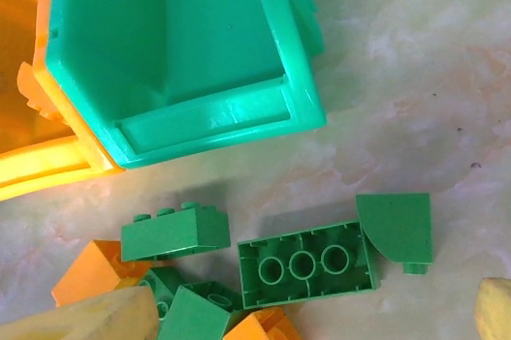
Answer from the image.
Estimate the gripper-frame move that brings the fingertips to the green container located at (185, 37).
A) 3.4 in left / 1.4 in down / 7.7 in forward
B) 3.4 in right / 1.4 in up / 7.7 in forward
C) 3.4 in left / 1.4 in up / 7.7 in forward
D) 3.4 in right / 1.4 in down / 7.7 in forward
Answer: C
How far into the scene is the green block located at (194, 230), counting from the camera?
A) 33.9 in
B) 3.4 in
C) 15.8 in
D) 7.4 in
Answer: D
What is the fingertip distance to the green lego located at (395, 221)?
A) 2.9 in
B) 1.4 in
Answer: A
teleop check: sideways distance from claw to the green block located at (194, 230)?
A) 2.3 in right
B) 2.3 in left
Answer: B
